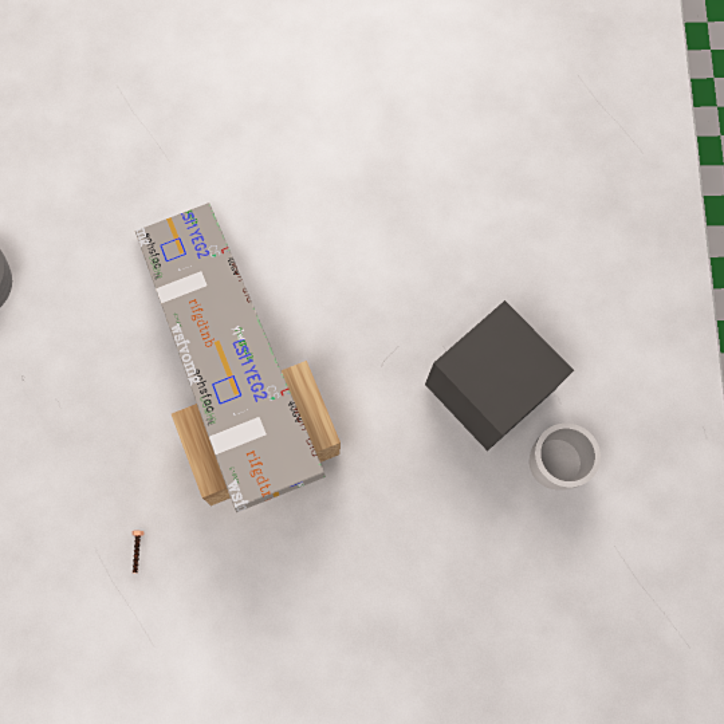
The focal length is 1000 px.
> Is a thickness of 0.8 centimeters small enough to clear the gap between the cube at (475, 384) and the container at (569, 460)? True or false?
True
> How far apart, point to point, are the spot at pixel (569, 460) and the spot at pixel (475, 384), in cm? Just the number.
8.8
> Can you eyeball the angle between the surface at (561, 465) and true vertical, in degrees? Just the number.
90
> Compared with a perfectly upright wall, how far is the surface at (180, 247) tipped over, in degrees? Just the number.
71
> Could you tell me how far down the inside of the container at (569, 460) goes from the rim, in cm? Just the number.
2.8
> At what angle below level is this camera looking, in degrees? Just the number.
76
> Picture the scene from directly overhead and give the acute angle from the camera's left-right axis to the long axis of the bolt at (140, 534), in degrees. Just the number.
89
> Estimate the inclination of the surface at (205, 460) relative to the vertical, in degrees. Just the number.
90
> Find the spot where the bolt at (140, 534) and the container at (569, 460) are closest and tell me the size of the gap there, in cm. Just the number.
23.6
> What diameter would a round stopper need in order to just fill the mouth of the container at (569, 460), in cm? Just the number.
3.1
